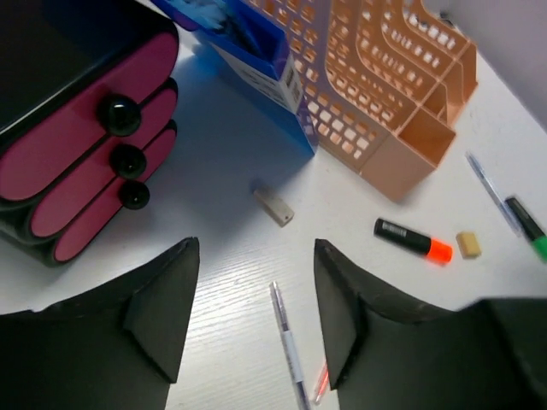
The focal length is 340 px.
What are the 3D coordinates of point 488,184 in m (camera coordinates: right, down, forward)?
(0.357, -0.039, 0.536)

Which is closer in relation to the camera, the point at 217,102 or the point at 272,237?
the point at 272,237

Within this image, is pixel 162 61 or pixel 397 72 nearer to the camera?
pixel 162 61

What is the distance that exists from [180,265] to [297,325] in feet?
0.875

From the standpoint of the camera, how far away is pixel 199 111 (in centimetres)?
45.9

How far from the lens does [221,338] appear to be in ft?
1.087

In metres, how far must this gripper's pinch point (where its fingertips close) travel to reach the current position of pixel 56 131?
0.161

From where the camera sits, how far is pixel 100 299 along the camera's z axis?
0.262ft

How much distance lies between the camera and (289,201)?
42.7cm

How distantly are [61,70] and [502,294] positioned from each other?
541mm

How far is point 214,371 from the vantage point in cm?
31.6

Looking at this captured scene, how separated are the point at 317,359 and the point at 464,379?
0.334 m

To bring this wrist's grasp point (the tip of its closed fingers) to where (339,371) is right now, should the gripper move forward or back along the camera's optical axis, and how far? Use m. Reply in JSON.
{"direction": "back", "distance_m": 0.055}

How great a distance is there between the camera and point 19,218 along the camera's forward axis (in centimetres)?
23.1

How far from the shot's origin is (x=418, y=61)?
554 mm

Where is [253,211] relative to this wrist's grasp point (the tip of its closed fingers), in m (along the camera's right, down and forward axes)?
(-0.011, -0.013, 0.258)

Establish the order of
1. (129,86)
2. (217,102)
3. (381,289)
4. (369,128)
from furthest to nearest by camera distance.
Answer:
(217,102)
(369,128)
(129,86)
(381,289)

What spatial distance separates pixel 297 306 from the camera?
14.40 inches

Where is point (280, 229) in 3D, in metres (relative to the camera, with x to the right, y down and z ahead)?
(0.017, 0.025, 0.405)

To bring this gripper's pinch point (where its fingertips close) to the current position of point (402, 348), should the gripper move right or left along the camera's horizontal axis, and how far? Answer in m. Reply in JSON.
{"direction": "right", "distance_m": 0.027}

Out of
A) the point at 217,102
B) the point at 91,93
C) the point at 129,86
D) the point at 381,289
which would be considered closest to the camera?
the point at 381,289

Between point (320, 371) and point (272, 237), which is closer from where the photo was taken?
point (320, 371)

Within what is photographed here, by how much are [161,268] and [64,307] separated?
0.110ft

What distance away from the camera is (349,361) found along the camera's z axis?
0.083 metres

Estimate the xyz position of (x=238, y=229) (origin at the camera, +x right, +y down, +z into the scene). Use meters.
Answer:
(-0.034, 0.024, 0.391)

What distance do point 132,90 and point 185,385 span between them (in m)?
0.262

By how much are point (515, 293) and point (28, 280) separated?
1.899 feet
